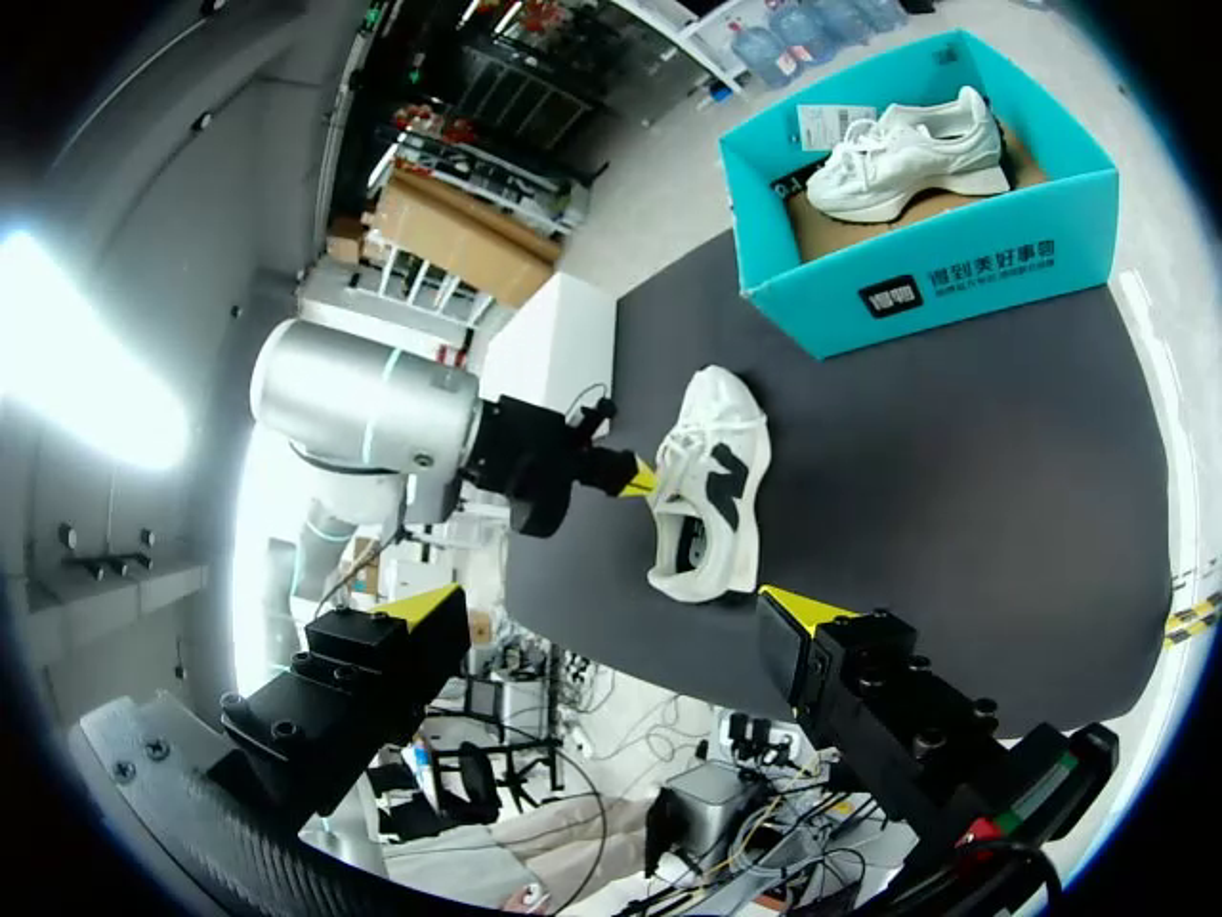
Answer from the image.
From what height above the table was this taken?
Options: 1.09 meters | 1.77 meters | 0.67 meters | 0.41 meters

0.41 meters

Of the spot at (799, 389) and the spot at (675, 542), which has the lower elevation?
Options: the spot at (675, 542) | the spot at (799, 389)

the spot at (799, 389)

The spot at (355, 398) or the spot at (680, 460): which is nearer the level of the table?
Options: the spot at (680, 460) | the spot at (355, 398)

the spot at (680, 460)

